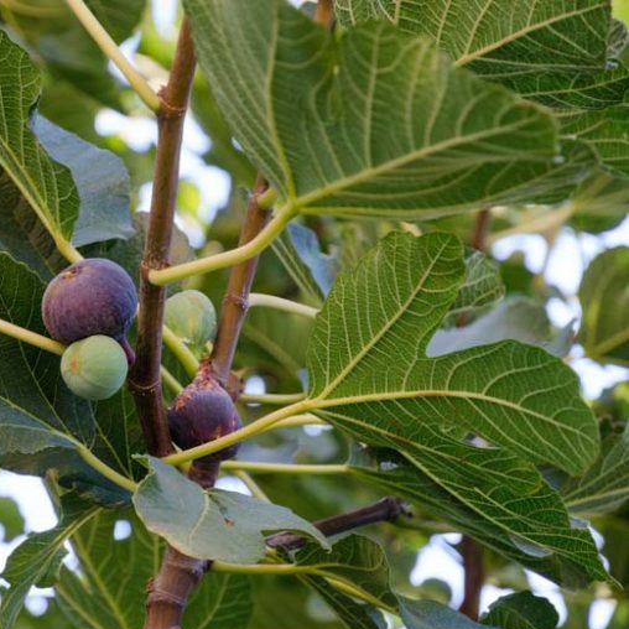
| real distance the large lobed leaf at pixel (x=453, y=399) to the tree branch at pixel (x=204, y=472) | 4.8 in. |
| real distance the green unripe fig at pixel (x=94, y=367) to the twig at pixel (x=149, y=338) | 1.2 in. |
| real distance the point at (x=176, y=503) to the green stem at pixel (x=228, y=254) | 4.2 in. |
